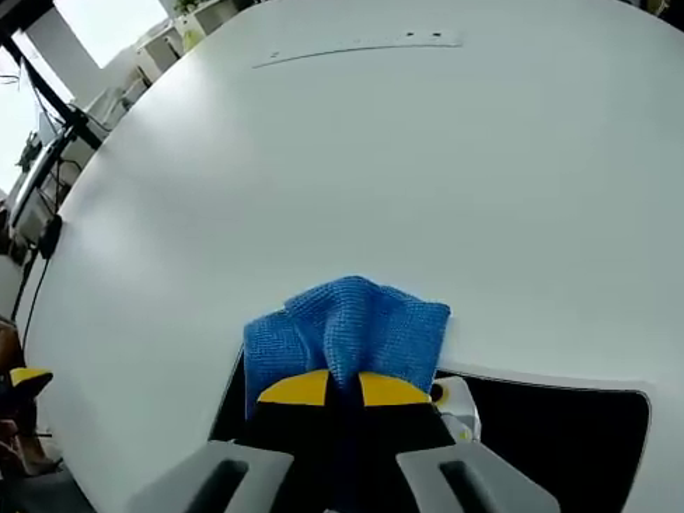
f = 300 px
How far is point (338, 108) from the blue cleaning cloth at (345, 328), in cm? Somewhere around 21 cm.
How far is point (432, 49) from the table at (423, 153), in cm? Somewhere around 18 cm.
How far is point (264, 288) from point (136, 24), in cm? Somewhere around 554 cm.
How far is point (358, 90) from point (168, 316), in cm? Somewhere around 26 cm.
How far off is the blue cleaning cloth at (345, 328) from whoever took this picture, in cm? Maybe 11 cm.
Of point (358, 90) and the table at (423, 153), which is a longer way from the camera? Point (358, 90) is the more distant one.
